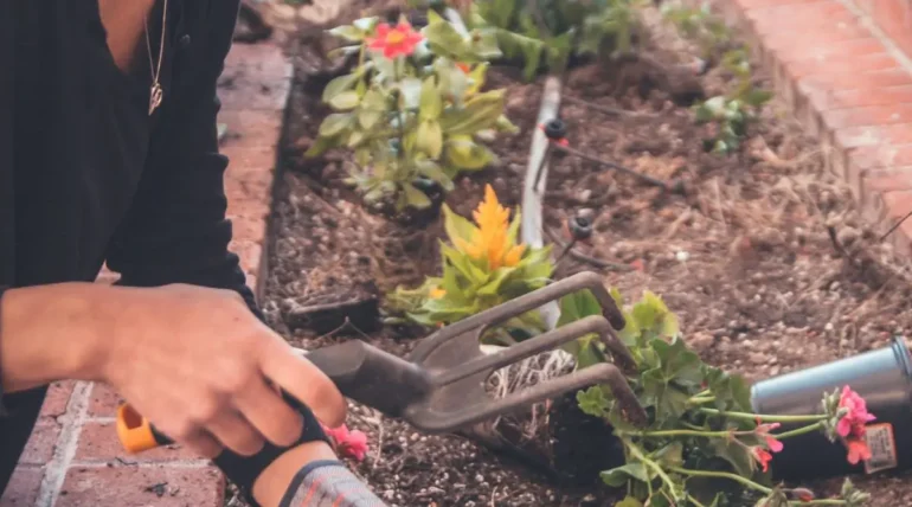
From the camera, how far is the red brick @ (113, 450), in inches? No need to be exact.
46 inches
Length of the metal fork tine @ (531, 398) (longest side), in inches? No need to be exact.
5 inches
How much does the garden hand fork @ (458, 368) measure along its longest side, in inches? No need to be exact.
11 inches
